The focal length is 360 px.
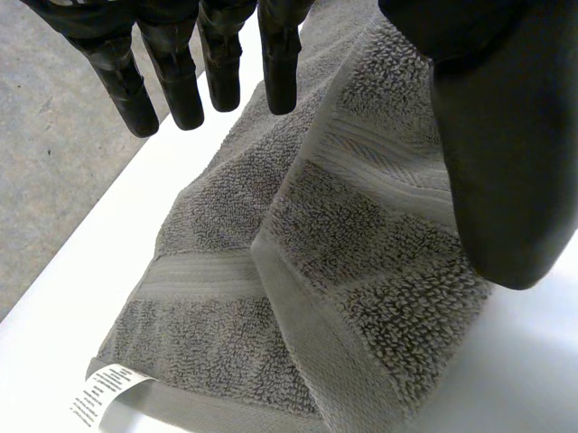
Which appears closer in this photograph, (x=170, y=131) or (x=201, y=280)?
(x=201, y=280)

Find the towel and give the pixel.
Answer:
(361, 253)

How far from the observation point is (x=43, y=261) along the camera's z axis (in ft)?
1.834

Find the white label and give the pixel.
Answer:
(104,397)

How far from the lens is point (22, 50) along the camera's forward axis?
1.661 ft

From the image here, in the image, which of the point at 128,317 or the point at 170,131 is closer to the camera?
the point at 128,317

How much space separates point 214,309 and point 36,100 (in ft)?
1.707

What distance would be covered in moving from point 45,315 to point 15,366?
0.066 metres

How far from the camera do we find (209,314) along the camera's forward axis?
20.0 cm

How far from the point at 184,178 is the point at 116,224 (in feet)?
0.422

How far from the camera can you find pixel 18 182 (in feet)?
1.727

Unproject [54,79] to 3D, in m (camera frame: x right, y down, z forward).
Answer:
(-0.358, -0.213, 0.535)

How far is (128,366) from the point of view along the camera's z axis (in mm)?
219

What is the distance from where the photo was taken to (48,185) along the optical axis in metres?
0.550

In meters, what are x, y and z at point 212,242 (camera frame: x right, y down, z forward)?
(-0.049, 0.014, 0.225)

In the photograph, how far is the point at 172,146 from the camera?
21.83 inches

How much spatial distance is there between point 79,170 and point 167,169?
0.174 meters

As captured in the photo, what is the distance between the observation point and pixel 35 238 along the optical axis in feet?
1.804

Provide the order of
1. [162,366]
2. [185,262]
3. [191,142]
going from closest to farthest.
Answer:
[162,366]
[185,262]
[191,142]
